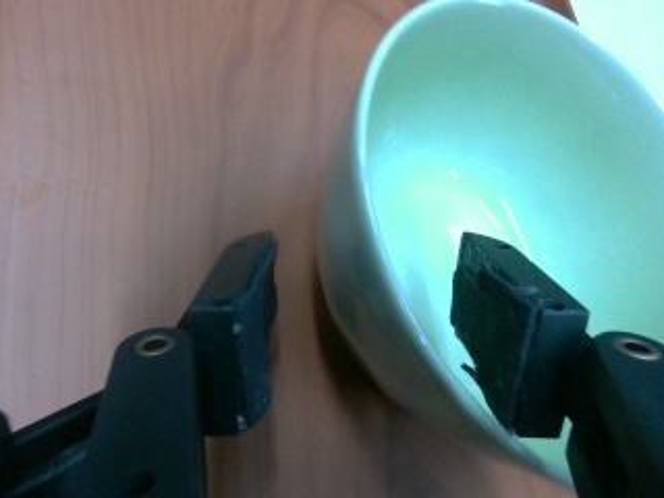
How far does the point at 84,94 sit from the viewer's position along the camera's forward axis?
129mm

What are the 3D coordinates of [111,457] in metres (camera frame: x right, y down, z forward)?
(-0.025, 0.023, 0.050)

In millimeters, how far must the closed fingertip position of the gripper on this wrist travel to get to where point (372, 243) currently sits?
38

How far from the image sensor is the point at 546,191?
16.3 cm

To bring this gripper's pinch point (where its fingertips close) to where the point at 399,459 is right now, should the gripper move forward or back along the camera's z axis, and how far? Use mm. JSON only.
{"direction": "forward", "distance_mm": 21}

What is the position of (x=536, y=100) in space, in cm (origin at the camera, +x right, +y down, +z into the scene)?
(6.1, -4.4, 13.6)

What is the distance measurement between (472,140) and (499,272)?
3.20 inches

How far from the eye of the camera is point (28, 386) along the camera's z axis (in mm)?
102

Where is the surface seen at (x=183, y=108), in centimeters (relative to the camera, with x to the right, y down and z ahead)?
(-4.7, -4.4, 14.1)

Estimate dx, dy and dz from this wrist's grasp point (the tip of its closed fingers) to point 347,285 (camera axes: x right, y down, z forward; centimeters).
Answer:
(-0.3, 0.1, -2.4)

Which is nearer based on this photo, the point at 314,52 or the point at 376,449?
the point at 376,449

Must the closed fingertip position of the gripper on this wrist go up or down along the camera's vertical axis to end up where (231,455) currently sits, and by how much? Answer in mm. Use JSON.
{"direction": "down", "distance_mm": 47}

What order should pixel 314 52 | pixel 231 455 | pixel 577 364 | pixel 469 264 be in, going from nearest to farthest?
pixel 577 364
pixel 469 264
pixel 231 455
pixel 314 52

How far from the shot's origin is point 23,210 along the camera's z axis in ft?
0.370

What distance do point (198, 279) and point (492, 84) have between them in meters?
0.101

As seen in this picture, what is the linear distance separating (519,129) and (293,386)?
108 mm

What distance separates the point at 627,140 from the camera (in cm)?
13.4

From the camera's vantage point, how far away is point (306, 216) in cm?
14.7

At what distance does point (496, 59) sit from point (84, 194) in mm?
117

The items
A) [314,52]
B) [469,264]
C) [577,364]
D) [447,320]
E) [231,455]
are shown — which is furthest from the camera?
[314,52]

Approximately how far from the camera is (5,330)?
0.339ft

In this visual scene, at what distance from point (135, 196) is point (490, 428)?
0.106m

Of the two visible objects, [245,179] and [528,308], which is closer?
[528,308]

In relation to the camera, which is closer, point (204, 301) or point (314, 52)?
point (204, 301)

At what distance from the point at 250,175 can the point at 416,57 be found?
6.2cm

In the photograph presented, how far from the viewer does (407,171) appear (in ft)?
0.494

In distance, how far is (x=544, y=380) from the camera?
2.85 inches
